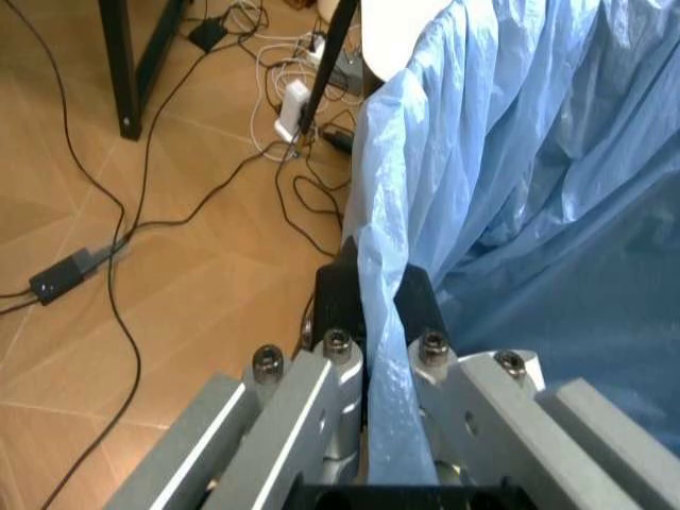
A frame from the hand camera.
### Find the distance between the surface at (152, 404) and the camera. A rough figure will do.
Approximately 77 cm

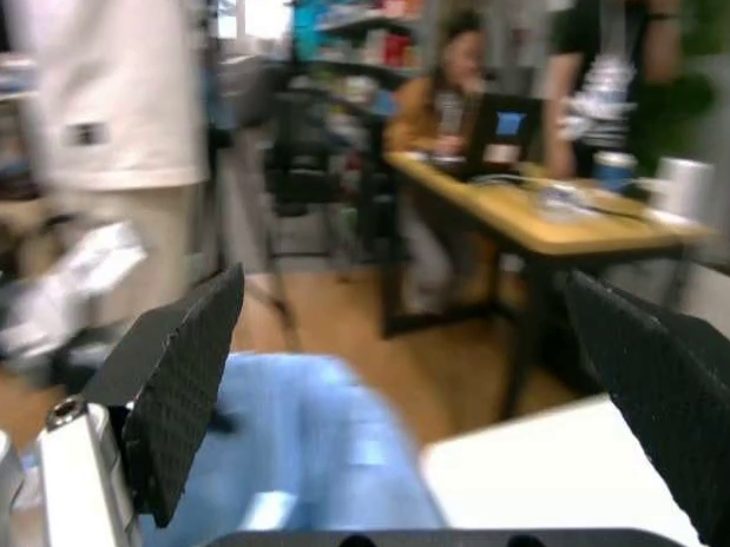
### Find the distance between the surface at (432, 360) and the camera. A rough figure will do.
Approximately 187 cm

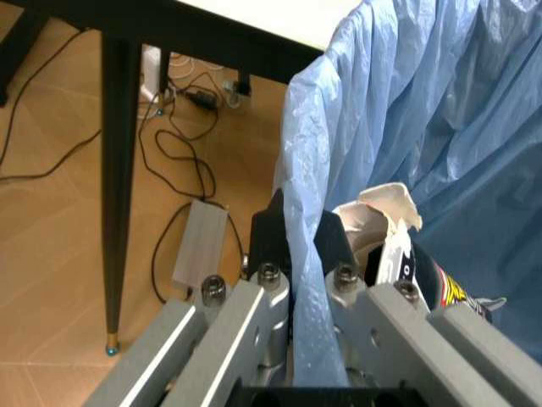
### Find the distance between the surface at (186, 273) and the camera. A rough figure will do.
Approximately 85 cm

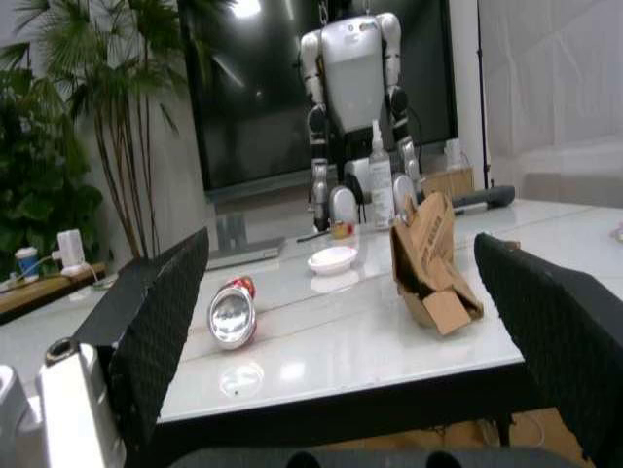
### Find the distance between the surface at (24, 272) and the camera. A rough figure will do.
Approximately 154 cm

